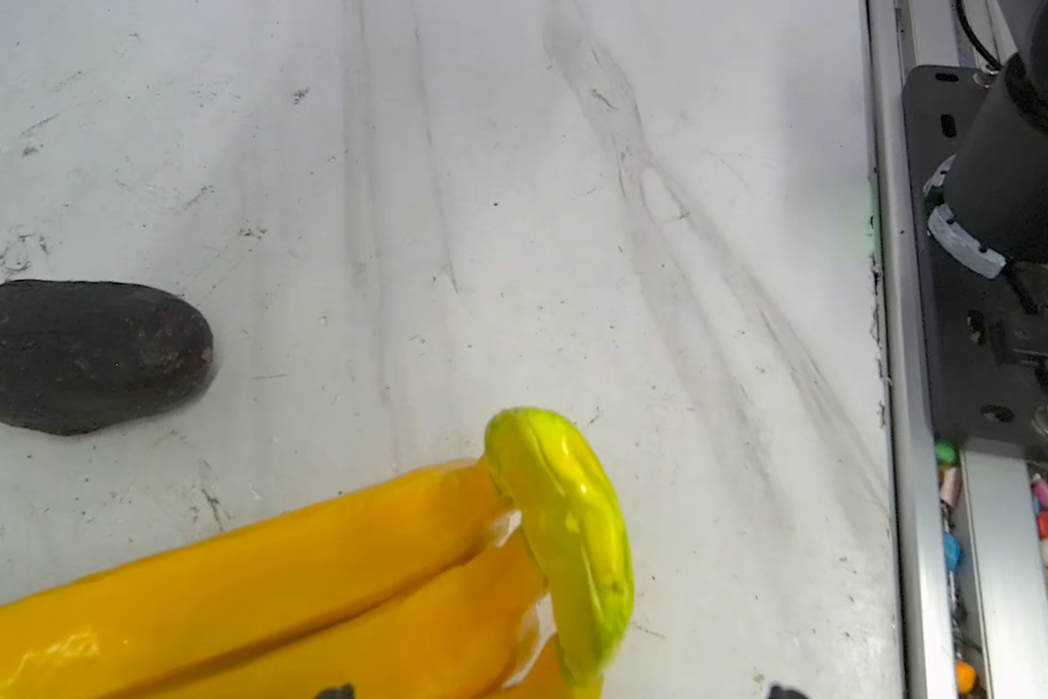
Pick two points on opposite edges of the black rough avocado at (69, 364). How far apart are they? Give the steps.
True size ≈ 5.2 cm
Edge pixels: (68, 434), (72, 281)
Size in pixels = √((72 − 68)² + (434 − 281)²) = 153 px
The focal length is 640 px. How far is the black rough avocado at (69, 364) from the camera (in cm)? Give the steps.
Depth = focal length × true size / size in pixels = 640 × 5.2 / 153 = 21.8 cm
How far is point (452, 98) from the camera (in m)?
0.346
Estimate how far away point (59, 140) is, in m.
0.348
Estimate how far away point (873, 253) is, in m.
0.273
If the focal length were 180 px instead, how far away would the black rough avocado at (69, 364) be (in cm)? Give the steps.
Depth = focal length × true size / size in pixels = 180 × 5.2 / 153 = 6.1 cm
